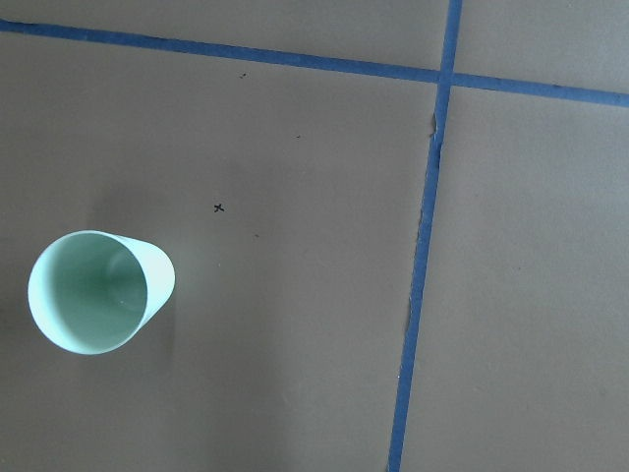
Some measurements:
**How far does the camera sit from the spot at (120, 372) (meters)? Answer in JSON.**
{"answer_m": 0.365}

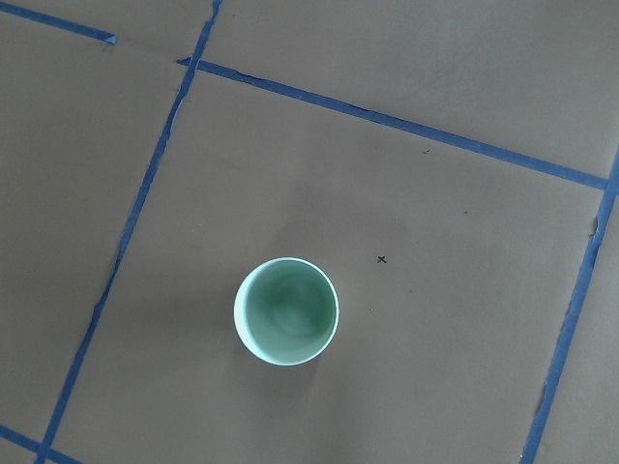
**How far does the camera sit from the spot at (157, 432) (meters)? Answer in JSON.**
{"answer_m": 0.405}

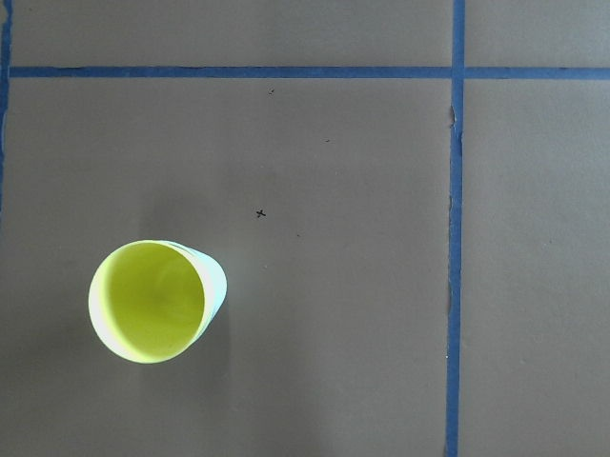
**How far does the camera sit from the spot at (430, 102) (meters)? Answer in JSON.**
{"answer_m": 0.373}

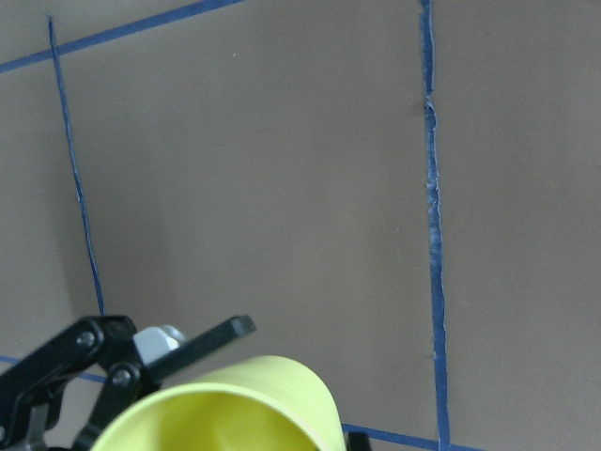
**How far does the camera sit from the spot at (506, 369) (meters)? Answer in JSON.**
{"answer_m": 0.328}

